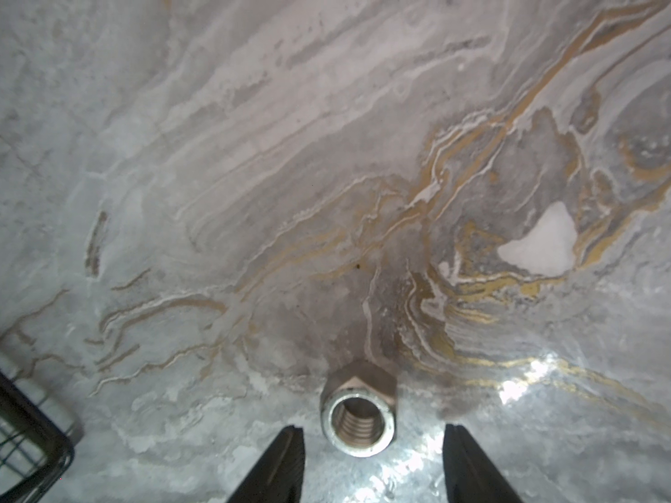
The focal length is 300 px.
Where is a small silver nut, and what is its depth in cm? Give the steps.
Location: (362, 437)
Edge pixels: (321, 408), (395, 408)
Apparent size = 395 − 321 = 74 px
Real size ≈ 2.3 cm
Distance from the camera = focal length × real size / apparent size = 300 × 2.3 / 74 = 9.3 cm
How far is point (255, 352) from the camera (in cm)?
10.9
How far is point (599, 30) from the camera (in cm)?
7.9
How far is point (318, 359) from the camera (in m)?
0.11
